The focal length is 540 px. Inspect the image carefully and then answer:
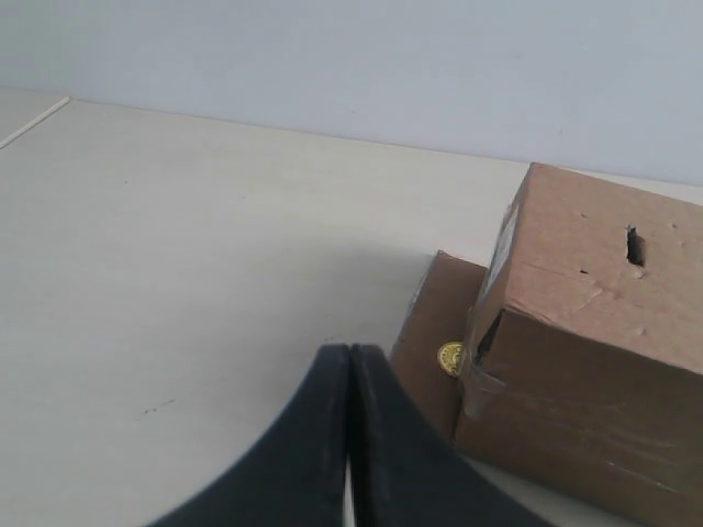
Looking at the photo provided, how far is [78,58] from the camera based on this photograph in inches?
25.38

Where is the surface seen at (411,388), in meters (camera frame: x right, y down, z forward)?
(0.040, 0.097, 0.352)

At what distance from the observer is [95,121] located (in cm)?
63.6

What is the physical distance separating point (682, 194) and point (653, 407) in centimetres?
50.8

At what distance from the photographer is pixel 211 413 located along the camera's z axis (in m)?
0.324

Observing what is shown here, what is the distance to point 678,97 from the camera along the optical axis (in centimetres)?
62.4

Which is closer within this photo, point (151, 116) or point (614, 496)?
point (614, 496)

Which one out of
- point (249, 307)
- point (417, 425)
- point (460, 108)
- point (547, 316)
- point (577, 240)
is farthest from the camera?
point (460, 108)

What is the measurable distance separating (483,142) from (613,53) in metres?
0.166

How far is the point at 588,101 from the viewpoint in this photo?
0.634m

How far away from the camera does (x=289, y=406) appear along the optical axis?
0.290ft

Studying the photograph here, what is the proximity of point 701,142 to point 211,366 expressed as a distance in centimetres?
62.7

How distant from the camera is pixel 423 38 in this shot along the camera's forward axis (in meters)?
0.602

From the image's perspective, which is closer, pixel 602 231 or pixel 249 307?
pixel 602 231

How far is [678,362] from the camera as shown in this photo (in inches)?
9.20

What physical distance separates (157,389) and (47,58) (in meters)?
0.499

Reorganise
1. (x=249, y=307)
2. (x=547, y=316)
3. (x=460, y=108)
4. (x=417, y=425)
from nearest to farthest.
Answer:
(x=417, y=425)
(x=547, y=316)
(x=249, y=307)
(x=460, y=108)

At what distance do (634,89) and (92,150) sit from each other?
23.74 inches

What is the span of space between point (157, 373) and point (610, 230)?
0.971ft

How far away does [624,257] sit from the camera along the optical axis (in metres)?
0.303

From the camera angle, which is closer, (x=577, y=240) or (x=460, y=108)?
(x=577, y=240)

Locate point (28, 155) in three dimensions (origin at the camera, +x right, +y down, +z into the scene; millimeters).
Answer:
(-326, -85, 555)

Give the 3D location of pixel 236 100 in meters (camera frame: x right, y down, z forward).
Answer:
(-0.138, -0.169, 0.662)
